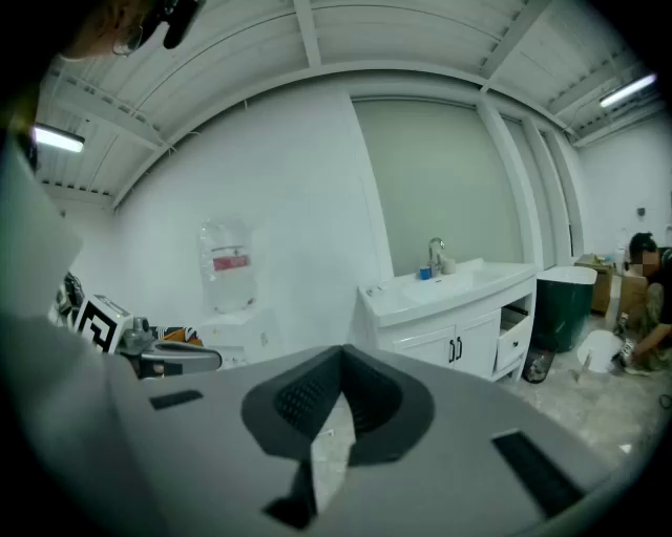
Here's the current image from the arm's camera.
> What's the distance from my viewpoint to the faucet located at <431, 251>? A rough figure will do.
approximately 38 in
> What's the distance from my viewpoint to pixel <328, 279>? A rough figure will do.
approximately 42 in
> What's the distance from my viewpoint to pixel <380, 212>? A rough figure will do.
approximately 40 in
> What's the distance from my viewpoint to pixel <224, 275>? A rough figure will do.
approximately 25 in
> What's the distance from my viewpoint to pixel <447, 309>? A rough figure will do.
approximately 22 in
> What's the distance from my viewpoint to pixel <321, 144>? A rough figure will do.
approximately 40 in
